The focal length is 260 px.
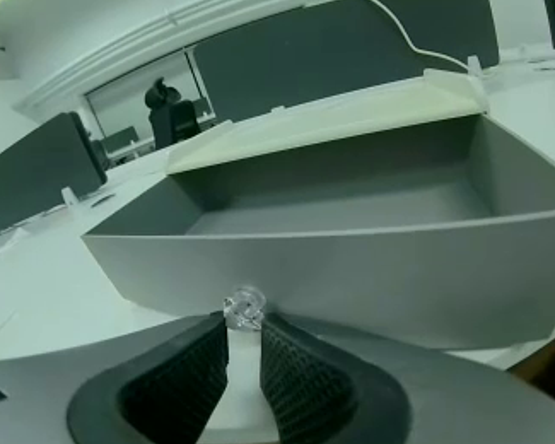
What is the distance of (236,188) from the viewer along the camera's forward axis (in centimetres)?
23.7

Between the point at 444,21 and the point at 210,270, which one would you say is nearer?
the point at 210,270

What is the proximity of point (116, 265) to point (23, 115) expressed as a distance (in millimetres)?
4626

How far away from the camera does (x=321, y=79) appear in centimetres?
52.9

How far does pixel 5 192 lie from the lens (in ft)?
1.949

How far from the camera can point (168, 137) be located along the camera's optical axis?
147.8cm

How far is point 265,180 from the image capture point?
22.2 centimetres

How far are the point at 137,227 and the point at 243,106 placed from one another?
0.466m

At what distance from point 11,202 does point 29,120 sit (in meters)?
3.746

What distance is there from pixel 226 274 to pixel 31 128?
4.666m

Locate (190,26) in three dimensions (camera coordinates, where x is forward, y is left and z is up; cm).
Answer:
(254.4, 103.9, 243.6)

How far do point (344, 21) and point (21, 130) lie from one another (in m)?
4.427

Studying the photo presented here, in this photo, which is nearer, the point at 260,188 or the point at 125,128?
the point at 260,188

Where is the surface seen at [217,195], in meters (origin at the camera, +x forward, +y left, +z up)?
(0.245, 0.058, 0.025)

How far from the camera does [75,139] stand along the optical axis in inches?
21.64

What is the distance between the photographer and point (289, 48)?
0.487 metres

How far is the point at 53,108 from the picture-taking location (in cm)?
290.6

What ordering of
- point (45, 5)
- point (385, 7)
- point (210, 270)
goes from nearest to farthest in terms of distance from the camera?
point (210, 270) → point (385, 7) → point (45, 5)

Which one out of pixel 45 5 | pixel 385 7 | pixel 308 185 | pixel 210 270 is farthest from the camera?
pixel 45 5

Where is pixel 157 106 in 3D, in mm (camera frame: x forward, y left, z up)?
(1488, 790, 763)

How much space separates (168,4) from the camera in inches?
88.97

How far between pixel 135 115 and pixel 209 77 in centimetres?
368.7

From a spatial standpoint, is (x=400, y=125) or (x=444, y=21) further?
(x=444, y=21)
